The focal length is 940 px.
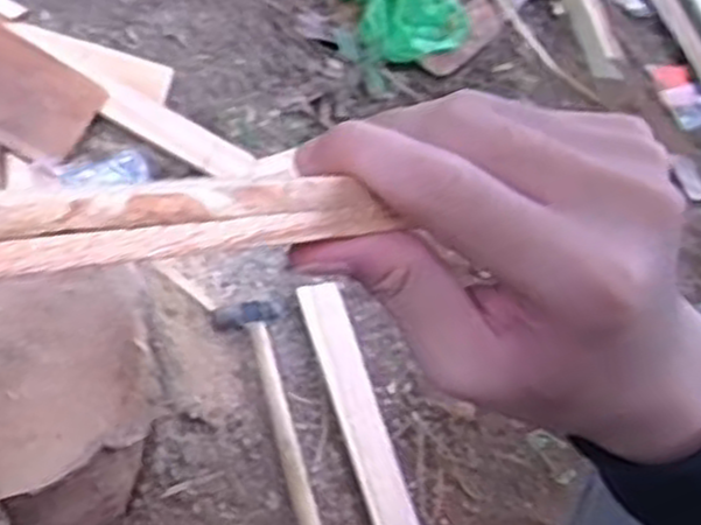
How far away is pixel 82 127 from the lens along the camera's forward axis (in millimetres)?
872

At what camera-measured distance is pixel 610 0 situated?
1.59m

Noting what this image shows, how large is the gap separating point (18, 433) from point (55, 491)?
5.5 cm

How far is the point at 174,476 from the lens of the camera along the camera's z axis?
0.78 metres

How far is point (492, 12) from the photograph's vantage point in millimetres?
1318

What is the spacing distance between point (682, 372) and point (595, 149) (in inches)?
3.05

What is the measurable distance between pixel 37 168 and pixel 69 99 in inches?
3.61

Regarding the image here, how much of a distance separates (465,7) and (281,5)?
0.937 ft

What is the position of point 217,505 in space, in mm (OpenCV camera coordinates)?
(-113, 205, 785)

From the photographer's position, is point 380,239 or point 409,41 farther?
point 409,41

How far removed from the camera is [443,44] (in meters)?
1.22

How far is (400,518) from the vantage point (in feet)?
2.74

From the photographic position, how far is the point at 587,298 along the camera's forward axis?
22.7 cm

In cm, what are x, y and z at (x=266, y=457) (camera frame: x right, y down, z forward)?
(-7.4, 16.9, 81.0)

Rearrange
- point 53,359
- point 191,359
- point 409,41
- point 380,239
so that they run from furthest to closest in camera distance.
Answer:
point 409,41, point 191,359, point 53,359, point 380,239

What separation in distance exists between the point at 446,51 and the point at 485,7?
136 mm

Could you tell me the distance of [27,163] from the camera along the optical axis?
827mm

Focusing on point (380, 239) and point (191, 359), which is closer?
point (380, 239)

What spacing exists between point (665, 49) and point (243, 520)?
1110mm

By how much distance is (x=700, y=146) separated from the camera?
56.49 inches

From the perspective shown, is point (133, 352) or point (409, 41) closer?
point (133, 352)

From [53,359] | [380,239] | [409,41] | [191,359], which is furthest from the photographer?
[409,41]

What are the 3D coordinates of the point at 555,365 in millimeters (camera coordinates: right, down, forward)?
(52, 26, 247)
